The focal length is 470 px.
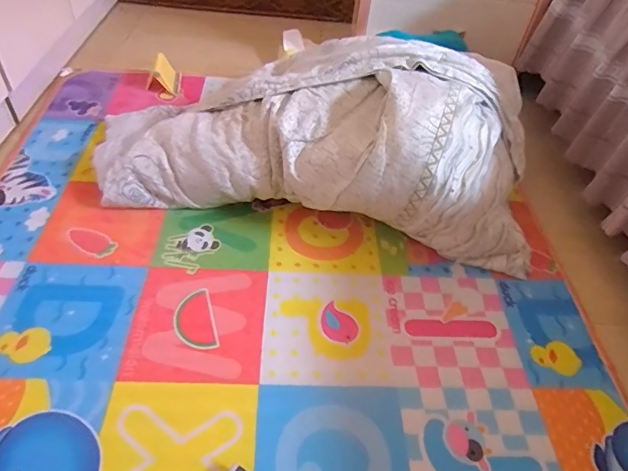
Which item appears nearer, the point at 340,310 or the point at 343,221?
the point at 340,310

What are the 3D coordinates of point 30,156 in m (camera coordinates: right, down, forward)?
(-0.624, -0.173, 1.026)

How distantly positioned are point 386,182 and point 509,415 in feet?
1.319

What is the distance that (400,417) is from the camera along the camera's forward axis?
684 millimetres

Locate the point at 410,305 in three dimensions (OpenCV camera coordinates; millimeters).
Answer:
(169, 124, 821)

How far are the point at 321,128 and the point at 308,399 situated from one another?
453mm

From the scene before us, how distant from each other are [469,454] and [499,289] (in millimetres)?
319

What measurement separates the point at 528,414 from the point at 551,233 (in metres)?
0.438

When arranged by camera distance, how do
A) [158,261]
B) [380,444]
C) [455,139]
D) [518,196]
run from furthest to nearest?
[518,196], [158,261], [455,139], [380,444]

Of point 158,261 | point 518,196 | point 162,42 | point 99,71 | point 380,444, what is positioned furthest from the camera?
point 162,42

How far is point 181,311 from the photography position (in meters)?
0.780

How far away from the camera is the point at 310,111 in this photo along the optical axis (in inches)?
32.78

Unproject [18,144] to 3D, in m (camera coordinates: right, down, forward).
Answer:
(-0.673, -0.208, 1.062)

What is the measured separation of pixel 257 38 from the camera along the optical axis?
62.49 inches

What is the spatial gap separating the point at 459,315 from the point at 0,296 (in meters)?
0.779

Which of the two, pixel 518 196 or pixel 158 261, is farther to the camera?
pixel 518 196

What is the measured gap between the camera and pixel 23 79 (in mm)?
1114

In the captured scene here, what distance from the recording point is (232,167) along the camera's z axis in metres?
0.866

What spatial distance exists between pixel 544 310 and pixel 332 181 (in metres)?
0.440

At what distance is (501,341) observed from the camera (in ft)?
2.579

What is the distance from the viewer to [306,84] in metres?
0.871

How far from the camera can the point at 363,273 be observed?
868 mm

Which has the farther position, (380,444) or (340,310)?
(340,310)
